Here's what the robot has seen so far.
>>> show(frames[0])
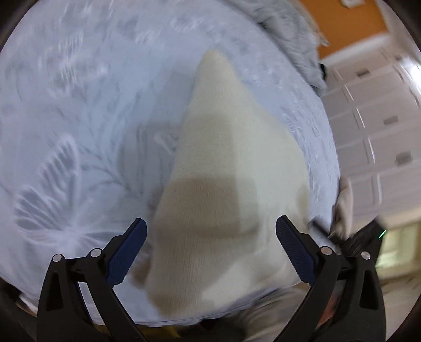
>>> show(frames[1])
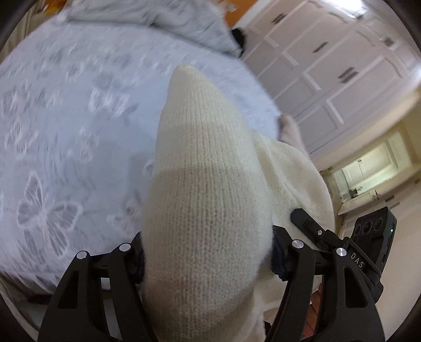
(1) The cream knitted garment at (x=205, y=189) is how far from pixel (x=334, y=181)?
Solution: 3998 mm.
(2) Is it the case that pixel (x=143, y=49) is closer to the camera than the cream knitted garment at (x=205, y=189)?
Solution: No.
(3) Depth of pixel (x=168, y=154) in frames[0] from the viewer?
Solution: 168 mm.
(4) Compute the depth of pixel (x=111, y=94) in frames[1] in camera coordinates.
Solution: 343 mm.
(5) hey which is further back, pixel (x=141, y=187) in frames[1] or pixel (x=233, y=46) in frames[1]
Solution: Pixel (x=233, y=46) in frames[1].
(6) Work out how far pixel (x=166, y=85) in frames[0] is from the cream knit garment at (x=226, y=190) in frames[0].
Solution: 158 mm.
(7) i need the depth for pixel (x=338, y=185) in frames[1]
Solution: 2800 mm.
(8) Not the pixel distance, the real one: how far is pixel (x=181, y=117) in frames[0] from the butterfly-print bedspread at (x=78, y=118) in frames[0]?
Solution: 120 mm.
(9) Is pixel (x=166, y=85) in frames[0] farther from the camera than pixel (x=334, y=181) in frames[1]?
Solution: No.
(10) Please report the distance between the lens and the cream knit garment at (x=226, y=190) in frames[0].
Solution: 114 mm.
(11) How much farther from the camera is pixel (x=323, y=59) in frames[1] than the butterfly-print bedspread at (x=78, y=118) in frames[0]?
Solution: 974 mm.
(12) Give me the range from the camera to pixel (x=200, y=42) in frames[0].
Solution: 251 mm.
